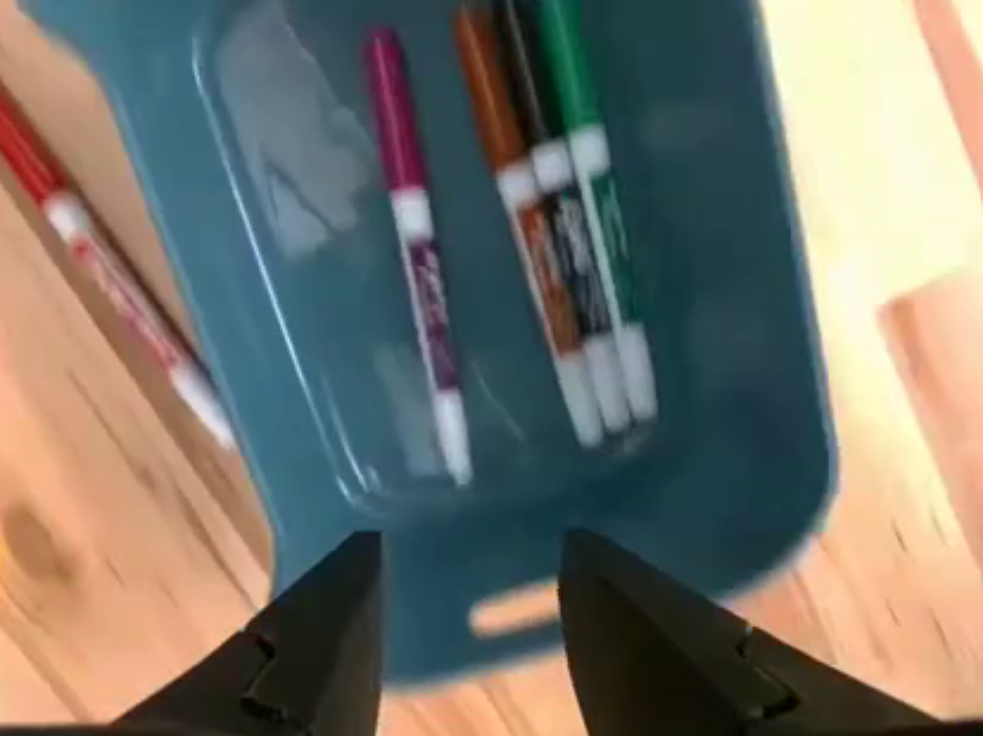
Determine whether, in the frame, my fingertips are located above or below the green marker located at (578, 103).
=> Below
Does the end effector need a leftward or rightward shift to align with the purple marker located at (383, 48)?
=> Left
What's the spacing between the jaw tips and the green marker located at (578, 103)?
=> About 16.5 cm
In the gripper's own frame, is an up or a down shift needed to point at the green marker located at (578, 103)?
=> Up
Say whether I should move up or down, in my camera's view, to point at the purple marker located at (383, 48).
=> Up
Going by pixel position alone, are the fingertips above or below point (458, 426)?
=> Below
